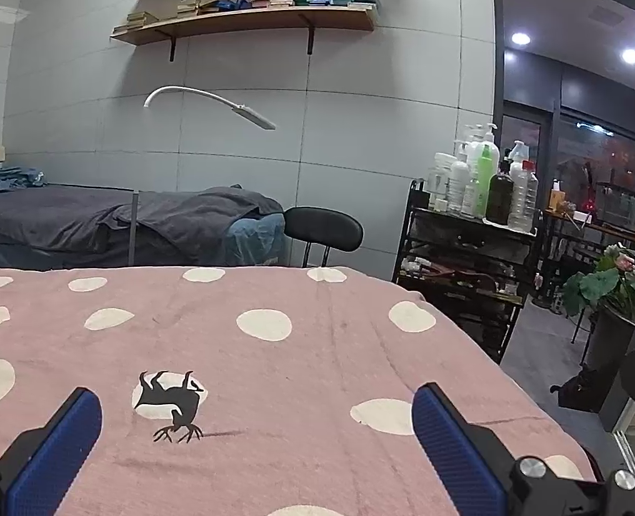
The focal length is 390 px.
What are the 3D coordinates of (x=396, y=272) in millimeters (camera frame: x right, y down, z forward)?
(192, 34, 915)

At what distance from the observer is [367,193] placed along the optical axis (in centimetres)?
145.3

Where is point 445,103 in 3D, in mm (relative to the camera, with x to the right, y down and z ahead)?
(492, -572, 1295)

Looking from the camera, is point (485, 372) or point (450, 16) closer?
point (485, 372)

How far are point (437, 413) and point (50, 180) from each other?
2.530m

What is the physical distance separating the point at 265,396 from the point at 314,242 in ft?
3.541

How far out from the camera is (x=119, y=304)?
467 mm

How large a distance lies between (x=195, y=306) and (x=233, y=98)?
1.294 m

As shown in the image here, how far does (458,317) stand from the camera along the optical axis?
36.56 inches

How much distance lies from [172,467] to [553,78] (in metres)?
5.008

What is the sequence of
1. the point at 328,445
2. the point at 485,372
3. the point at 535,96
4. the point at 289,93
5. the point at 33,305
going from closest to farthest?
the point at 328,445
the point at 485,372
the point at 33,305
the point at 289,93
the point at 535,96

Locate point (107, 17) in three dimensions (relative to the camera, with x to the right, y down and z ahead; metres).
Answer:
(-1.094, -1.374, 1.589)

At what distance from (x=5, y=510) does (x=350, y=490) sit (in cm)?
21.7

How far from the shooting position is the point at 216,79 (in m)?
1.518

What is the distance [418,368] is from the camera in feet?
1.338

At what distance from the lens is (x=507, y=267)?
2.873ft

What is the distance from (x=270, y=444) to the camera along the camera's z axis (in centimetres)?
25.8

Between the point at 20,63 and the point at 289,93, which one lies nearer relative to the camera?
the point at 289,93

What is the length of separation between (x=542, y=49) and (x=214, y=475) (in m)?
4.921

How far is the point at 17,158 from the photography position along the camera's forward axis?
6.554 ft

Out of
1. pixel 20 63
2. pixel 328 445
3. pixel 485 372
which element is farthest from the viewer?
pixel 20 63

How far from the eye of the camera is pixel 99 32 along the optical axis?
1.620 metres

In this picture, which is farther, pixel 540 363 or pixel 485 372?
pixel 540 363
